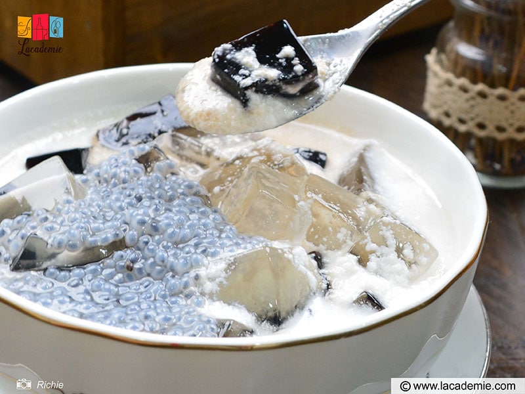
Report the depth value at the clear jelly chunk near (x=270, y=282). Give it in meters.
Approximately 0.280 meters.
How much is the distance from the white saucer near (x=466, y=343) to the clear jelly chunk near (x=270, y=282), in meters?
~0.067 meters
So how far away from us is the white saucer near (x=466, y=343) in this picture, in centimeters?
It's roughly 30.9 centimeters from the lens.
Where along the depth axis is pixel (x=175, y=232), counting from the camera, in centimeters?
I'd say 29.1 centimeters.
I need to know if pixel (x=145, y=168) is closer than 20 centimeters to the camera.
No.
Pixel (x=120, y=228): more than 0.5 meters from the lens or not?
No.
